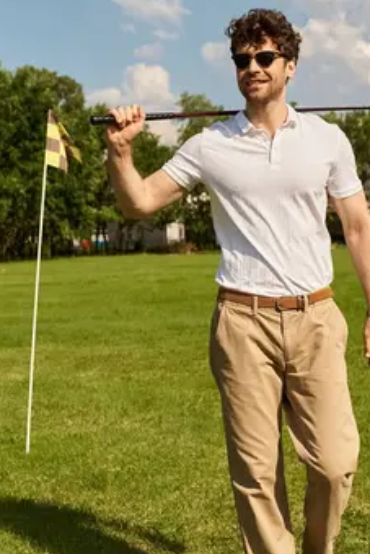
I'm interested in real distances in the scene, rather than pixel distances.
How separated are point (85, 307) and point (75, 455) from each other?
1515 cm

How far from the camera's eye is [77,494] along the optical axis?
724 cm

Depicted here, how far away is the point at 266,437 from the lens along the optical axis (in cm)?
435

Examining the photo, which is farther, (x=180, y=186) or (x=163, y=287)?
(x=163, y=287)

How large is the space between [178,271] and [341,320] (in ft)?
117

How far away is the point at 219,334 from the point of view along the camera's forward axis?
4378 mm

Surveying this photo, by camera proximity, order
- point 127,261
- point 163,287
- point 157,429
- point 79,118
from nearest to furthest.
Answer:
point 157,429 → point 163,287 → point 127,261 → point 79,118

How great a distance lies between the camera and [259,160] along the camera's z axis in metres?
4.28

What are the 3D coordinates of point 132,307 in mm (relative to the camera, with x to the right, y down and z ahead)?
(-1249, 715, 23037)

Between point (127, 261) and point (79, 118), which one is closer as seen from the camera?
point (127, 261)

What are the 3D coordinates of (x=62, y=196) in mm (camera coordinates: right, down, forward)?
(-8747, -5769, 68208)

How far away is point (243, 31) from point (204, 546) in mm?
3233

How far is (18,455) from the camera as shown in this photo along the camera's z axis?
8463 mm

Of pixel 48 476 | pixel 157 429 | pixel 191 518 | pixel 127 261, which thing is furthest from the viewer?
pixel 127 261

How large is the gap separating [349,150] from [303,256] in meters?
0.57

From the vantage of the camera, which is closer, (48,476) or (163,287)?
(48,476)

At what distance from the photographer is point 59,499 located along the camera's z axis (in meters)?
7.12

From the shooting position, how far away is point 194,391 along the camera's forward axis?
37.2ft

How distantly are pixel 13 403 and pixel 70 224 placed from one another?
58.8 meters

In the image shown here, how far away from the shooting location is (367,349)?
469 centimetres

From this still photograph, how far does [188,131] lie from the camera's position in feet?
250

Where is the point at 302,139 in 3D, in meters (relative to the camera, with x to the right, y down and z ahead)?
(0.53, -0.63, 4.32)

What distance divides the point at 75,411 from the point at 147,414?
83 centimetres
